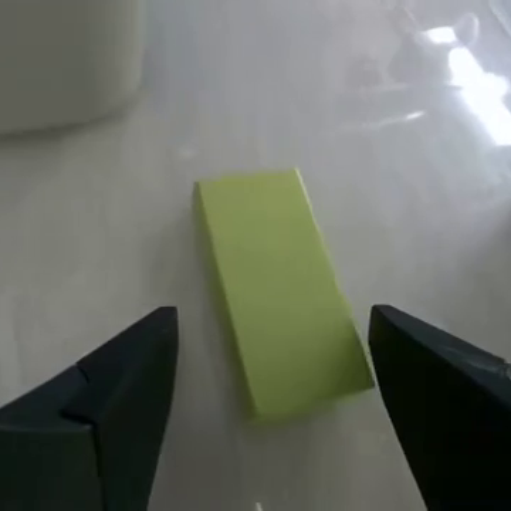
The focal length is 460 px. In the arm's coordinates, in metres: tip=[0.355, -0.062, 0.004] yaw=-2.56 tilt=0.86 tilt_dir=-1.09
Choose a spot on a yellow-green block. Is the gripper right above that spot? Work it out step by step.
Yellow-green block: at (278, 290)
Going straight down, the gripper lands at: (285, 329)
Gap right in the image ≈ -0.002 m
Gap up in the image ≈ 0.008 m
Image right, in the arm's axes = (cos(yaw), sin(yaw)) = (cos(-2.56), sin(-2.56)) = (-0.836, -0.549)
Image up, in the arm's axes = (-sin(yaw), cos(yaw)) = (0.549, -0.836)
Move = gap right × image right + gap up × image up = -0.002 × (-0.836, -0.549) + 0.008 × (0.549, -0.836) = (0.006, -0.006) m
New position = tip + move = (0.355, -0.062) + (0.006, -0.006) = (0.361, -0.068) m
Distance to move = √(0.006² + (-0.006)²) = 0.008 m
Lined up (within 0.02 m)? 0.008 < 0.02, so yes
